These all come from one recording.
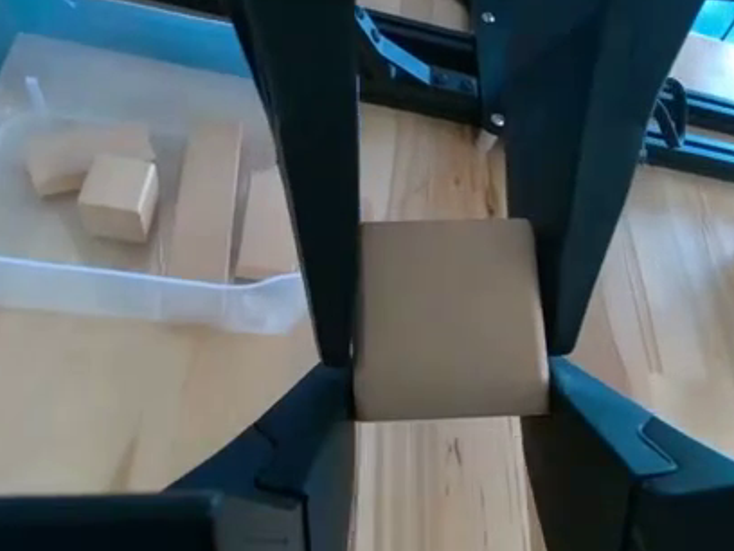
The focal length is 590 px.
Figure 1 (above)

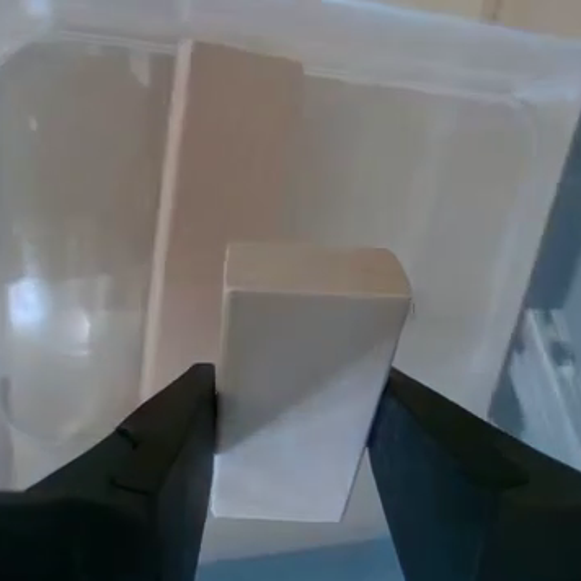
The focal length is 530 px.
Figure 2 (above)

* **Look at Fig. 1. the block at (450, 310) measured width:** 28 millimeters
